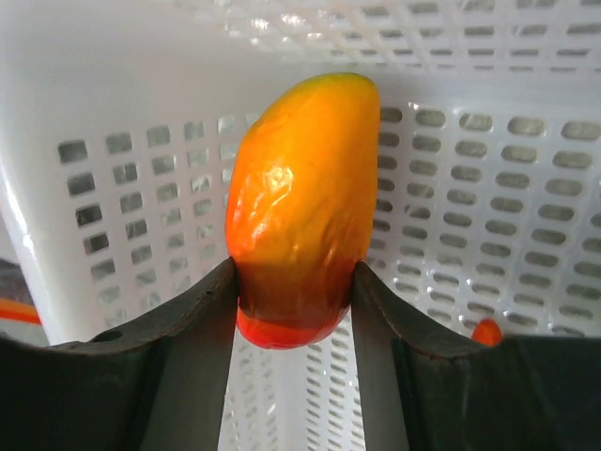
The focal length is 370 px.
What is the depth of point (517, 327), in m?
0.150
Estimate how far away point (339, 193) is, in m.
0.120
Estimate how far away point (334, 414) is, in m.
0.227
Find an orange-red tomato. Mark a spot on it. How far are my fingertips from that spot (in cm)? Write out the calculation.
Where the fingertips would meet: at (294, 269), depth: about 14.9 cm
Orange-red tomato: at (303, 188), depth: about 11.7 cm
Forward = object depth - fingertip depth = 11.7 - 14.9 = -3.2 cm
Right of the fingertips: about 0.4 cm
Down from the fingertips: about -3.0 cm
Straight-line distance = sqrt(forward^2 + right^2 + down^2) = sqrt((-3.2)^2 + 0.4^2 + (-3.0)^2) = 4.4 cm
